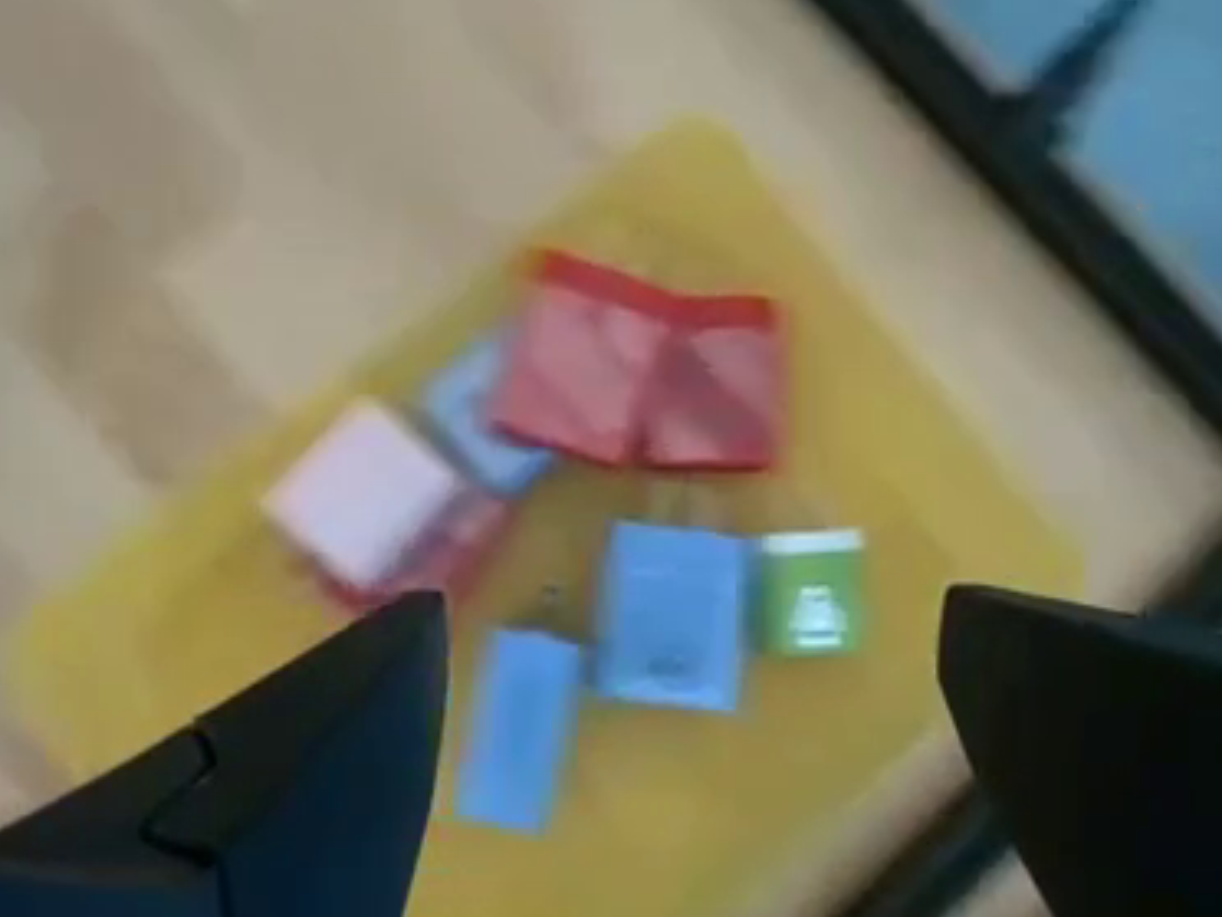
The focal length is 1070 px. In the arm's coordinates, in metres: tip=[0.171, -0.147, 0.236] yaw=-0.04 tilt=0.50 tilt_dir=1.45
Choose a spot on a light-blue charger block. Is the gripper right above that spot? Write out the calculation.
Light-blue charger block: at (527, 701)
Where the gripper would land: (606, 616)
Gap right in the image ≈ -0.023 m
Gap up in the image ≈ -0.025 m
Image right, in the arm's axes = (cos(yaw), sin(yaw)) = (cos(-0.04), sin(-0.04)) = (0.999, -0.040)
Image up, in the arm's axes = (-sin(yaw), cos(yaw)) = (0.040, 0.999)
Move = gap right × image right + gap up × image up = -0.023 × (0.999, -0.040) + (-0.025) × (0.040, 0.999) = (-0.024, -0.024) m
New position = tip + move = (0.171, -0.147) + (-0.024, -0.024) = (0.147, -0.171) m
Distance to move = √((-0.024)² + (-0.024)²) = 0.034 m
Lined up (within 0.02 m)? 0.034 ≥ 0.02, so no
